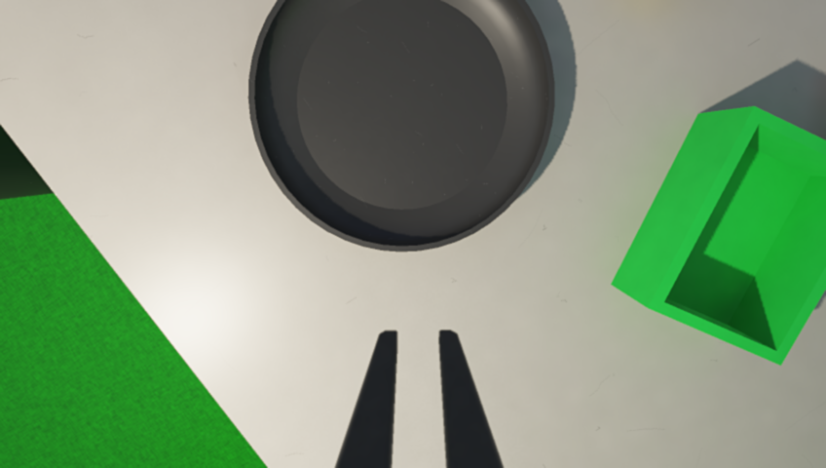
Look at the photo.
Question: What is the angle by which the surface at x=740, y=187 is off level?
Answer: 0°

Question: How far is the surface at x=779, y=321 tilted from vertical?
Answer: 0°

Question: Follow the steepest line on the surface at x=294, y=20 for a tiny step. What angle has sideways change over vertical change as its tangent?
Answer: 53°

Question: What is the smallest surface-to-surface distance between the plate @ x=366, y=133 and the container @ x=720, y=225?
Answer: 4.0 in

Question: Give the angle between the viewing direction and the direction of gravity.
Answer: 9°

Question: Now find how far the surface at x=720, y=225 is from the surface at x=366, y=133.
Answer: 11.2 in

